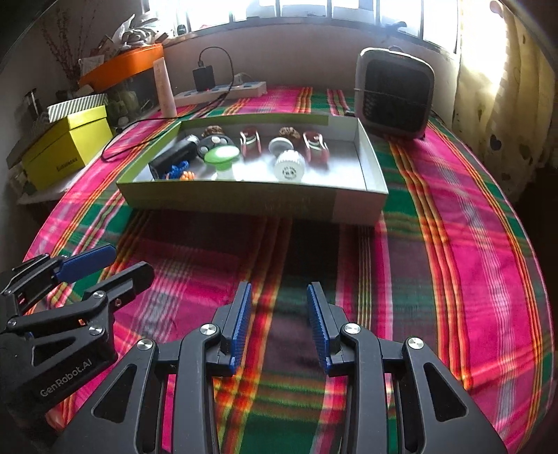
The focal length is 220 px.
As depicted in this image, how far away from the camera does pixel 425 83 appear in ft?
0.597

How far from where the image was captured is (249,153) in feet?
0.754

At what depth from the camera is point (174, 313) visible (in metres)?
0.123

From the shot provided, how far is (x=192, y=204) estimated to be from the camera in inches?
6.68

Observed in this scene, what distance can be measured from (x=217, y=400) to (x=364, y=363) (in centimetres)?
8.5

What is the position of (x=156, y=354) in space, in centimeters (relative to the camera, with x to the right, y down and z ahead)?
(-4.5, 4.5, 6.2)

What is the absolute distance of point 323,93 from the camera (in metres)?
0.419

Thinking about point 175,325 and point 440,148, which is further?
point 440,148

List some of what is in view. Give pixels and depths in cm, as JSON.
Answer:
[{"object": "box", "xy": [251, 204], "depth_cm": 15.9}, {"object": "cloth", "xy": [436, 244], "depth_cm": 14.4}]

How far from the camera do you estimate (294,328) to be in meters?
0.116

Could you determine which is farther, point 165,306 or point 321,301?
point 165,306

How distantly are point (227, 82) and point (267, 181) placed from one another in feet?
1.902

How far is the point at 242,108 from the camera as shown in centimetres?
34.7

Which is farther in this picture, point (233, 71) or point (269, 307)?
point (233, 71)

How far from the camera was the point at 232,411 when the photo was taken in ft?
0.278

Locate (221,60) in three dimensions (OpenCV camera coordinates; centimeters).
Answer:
(-16.4, -51.0, 46.1)

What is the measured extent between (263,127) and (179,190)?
0.147m

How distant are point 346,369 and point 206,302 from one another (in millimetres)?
95
